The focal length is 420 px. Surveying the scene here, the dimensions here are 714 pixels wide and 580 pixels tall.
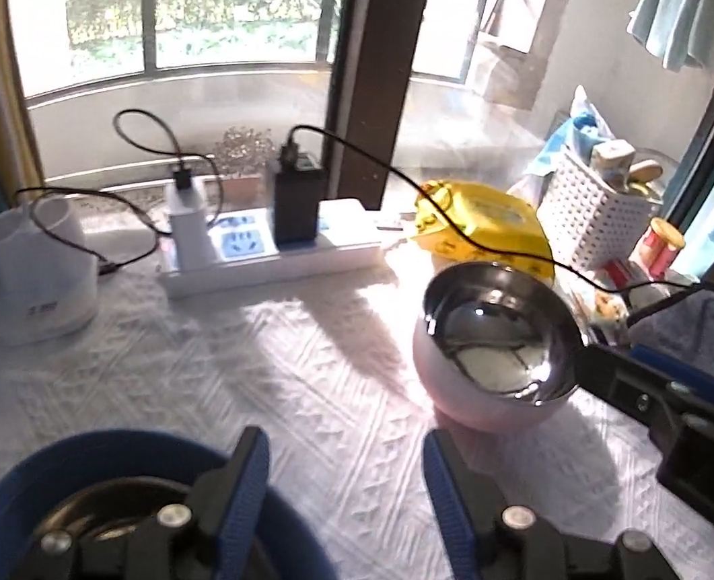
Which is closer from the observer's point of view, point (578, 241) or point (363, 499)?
point (363, 499)

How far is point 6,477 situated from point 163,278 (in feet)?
0.668

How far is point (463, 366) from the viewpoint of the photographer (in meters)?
0.250

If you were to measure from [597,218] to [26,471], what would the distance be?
18.34 inches

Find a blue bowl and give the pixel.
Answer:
[9,528]

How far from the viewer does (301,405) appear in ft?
0.851

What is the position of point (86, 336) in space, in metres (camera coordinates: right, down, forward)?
(-0.206, 0.031, 0.265)

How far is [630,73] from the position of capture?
63.47 inches

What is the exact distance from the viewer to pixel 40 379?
0.230 meters

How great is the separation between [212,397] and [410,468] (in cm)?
13.6

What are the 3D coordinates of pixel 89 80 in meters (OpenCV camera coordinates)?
(-1.022, -0.859, 1.210)

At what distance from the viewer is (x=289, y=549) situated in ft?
0.437

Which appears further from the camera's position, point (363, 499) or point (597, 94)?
point (597, 94)

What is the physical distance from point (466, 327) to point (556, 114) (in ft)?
7.502

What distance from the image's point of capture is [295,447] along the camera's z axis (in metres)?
0.237

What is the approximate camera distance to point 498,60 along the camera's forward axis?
5.591ft

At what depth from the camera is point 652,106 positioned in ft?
5.030

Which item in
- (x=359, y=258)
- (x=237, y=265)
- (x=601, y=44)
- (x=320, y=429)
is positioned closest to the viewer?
(x=320, y=429)
